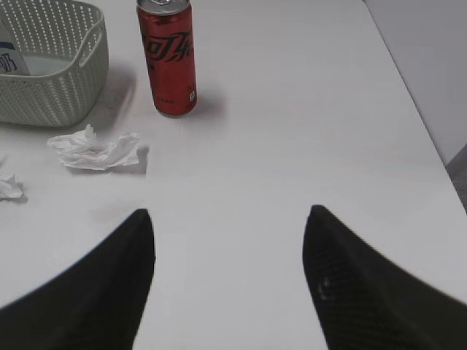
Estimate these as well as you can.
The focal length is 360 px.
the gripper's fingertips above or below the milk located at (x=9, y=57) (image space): Below.
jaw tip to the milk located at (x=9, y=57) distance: 45.0 centimetres.
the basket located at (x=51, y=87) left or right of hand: Left.
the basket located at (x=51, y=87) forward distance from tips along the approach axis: 29.1 centimetres.
